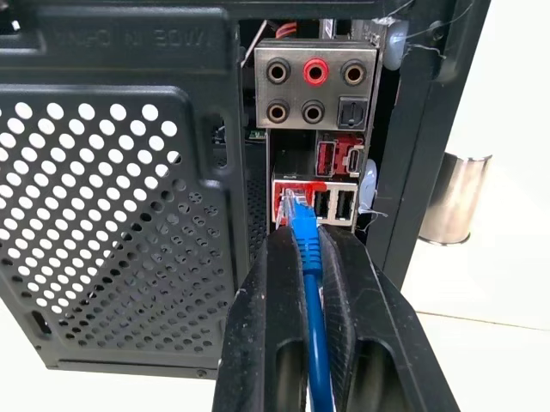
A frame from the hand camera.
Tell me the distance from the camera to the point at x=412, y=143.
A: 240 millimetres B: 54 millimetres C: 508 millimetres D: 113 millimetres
D
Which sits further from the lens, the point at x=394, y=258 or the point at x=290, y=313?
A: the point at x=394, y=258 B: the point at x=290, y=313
A
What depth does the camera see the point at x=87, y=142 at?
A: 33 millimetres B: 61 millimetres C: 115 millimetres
C
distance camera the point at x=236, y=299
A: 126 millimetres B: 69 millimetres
B
